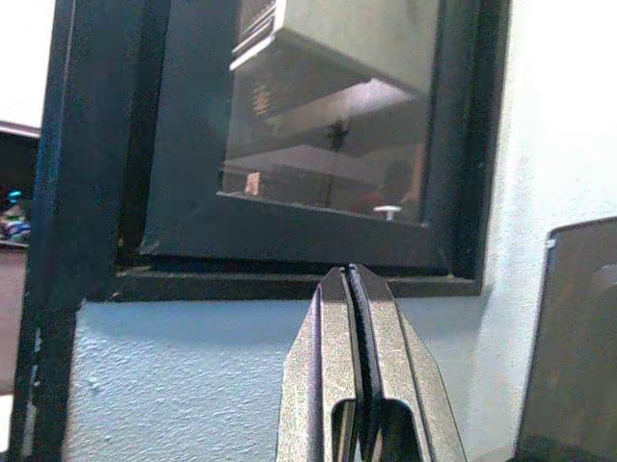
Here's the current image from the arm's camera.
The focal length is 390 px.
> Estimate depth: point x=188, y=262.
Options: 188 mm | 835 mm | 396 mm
396 mm
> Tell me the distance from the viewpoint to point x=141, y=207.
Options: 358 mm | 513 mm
358 mm
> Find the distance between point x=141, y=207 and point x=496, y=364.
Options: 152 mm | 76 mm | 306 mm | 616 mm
616 mm
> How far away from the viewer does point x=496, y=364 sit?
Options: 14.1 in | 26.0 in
26.0 in
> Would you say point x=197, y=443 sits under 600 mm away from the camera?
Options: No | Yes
Yes
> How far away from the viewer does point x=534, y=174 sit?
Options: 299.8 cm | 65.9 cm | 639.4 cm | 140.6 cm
65.9 cm
